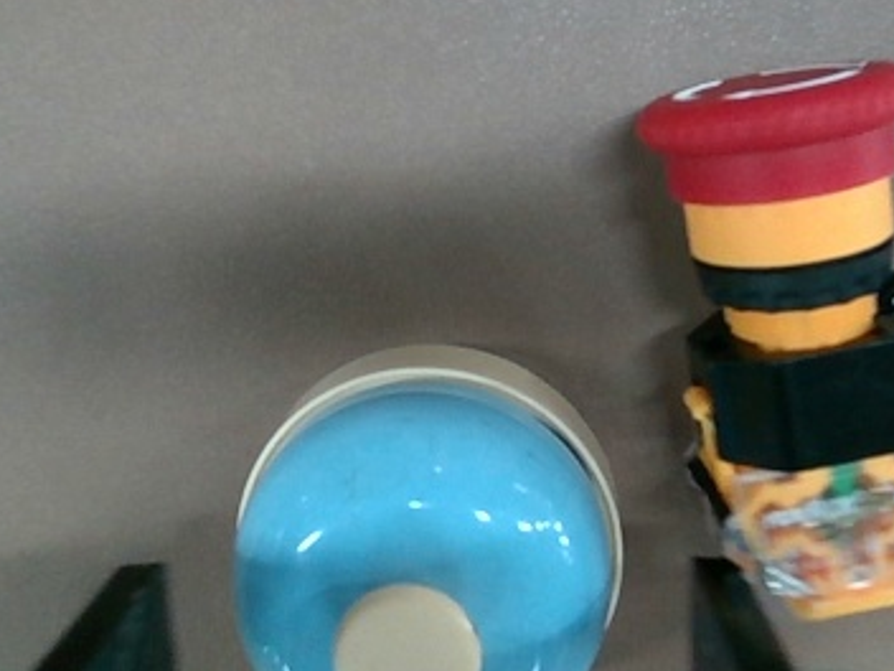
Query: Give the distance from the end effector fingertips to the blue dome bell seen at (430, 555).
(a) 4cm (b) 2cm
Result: a
